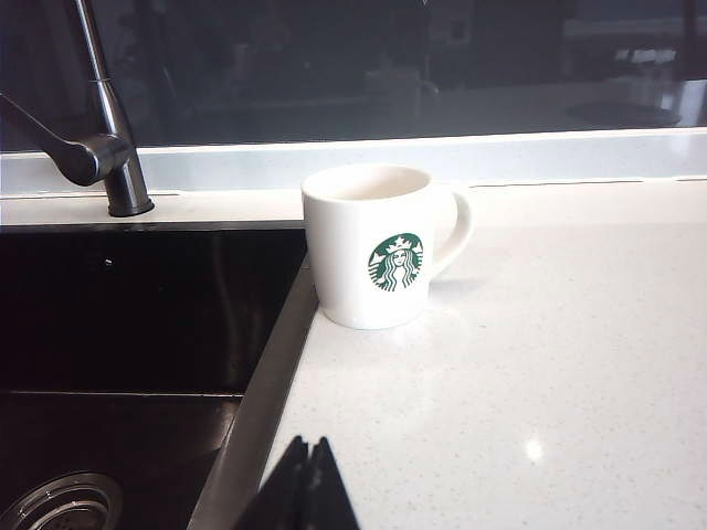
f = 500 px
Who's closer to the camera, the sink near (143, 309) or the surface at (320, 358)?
It looks like the surface at (320, 358) is nearer.

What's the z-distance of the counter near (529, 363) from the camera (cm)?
Somewhere near 28.2 cm.

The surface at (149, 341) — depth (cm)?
Maybe 54.2 cm.

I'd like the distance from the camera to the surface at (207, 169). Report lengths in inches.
Maybe 24.0 in.

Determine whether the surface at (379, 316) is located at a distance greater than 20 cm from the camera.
yes

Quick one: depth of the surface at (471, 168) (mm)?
Depth: 571 mm.

